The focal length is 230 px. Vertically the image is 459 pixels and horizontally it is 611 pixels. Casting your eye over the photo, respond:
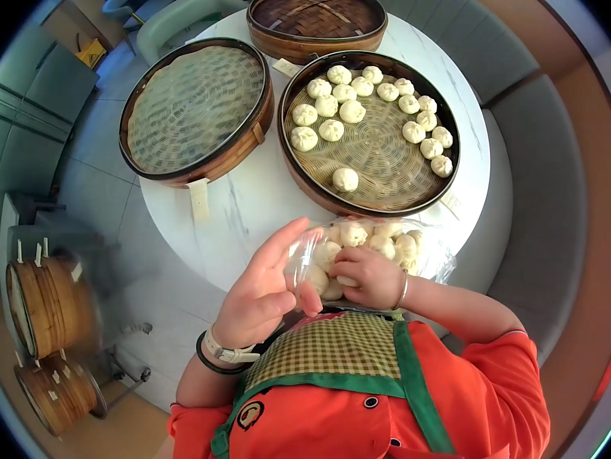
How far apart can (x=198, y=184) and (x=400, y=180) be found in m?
0.43

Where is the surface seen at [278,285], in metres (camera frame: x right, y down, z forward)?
(-0.027, 0.054, 0.226)

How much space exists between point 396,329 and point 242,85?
0.58 meters

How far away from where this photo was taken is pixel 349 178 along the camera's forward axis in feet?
1.38

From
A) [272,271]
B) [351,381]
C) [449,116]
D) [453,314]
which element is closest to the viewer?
[351,381]

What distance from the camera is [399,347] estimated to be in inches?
8.31

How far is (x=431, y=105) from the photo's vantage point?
17.53 inches

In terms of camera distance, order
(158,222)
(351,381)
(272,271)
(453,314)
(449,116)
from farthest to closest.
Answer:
(158,222) > (449,116) > (453,314) > (272,271) > (351,381)

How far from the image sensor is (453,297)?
28.2cm

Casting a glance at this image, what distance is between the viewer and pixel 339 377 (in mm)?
174

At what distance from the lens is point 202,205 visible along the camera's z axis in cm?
46.7

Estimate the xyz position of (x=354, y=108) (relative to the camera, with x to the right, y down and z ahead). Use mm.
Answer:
(101, -255, 439)

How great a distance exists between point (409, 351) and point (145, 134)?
0.69 meters

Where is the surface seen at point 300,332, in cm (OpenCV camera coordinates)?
(-0.7, 12.8, 27.4)

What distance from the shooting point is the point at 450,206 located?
468mm

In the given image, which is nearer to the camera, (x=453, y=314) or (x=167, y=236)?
(x=453, y=314)

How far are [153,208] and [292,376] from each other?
54.5 cm

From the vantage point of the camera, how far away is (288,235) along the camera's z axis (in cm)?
21.3

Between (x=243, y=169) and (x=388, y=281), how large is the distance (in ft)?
1.33

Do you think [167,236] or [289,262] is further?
[167,236]

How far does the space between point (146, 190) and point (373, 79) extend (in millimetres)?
638

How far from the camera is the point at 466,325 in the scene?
0.26 m

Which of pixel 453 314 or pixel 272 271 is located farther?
pixel 453 314
